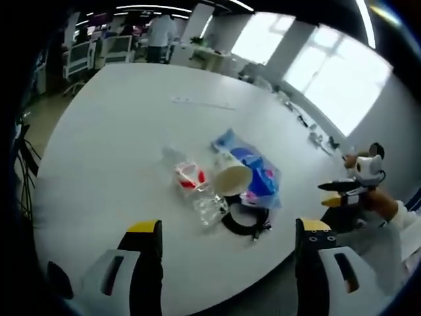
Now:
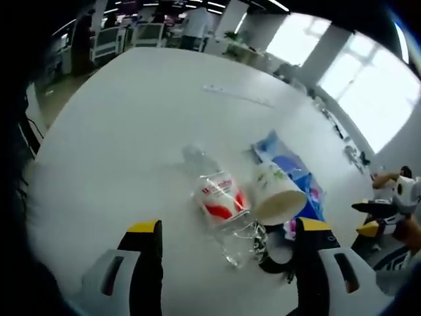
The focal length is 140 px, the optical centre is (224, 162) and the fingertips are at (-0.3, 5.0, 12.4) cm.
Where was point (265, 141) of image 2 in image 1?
[223, 138]
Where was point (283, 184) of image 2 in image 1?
[230, 164]
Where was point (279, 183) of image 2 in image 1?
[228, 163]
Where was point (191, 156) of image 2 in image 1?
[167, 153]
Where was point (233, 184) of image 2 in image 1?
[196, 167]
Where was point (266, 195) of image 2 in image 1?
[218, 172]
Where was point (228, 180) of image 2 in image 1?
[192, 165]
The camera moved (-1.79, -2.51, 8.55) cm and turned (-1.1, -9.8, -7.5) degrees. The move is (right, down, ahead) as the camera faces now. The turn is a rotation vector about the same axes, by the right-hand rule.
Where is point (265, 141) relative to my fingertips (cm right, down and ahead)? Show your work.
Match in image 1: (223, 138)
Lens distortion: too large to triangulate
Estimated depth ~ 28.9 cm
Right of the camera ~ 8.9 cm
Down from the camera ~ -4.5 cm
From the fingertips = (right, down, depth) - fingertips = (8.9, -4.5, 28.9) - (-0.3, 5.0, 12.4) = (9.2, -9.5, 16.5) cm
If I closed now, would that point be between the fingertips? no
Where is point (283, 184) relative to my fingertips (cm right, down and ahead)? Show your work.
Match in image 1: (230, 164)
Lens distortion: too large to triangulate
Estimated depth ~ 15.8 cm
Right of the camera ~ 7.2 cm
Down from the camera ~ 2.6 cm
From the fingertips = (right, down, depth) - fingertips = (7.2, 2.6, 15.8) - (-0.3, 5.0, 12.4) = (7.5, -2.4, 3.4) cm
If I closed now, would that point be between the fingertips? no
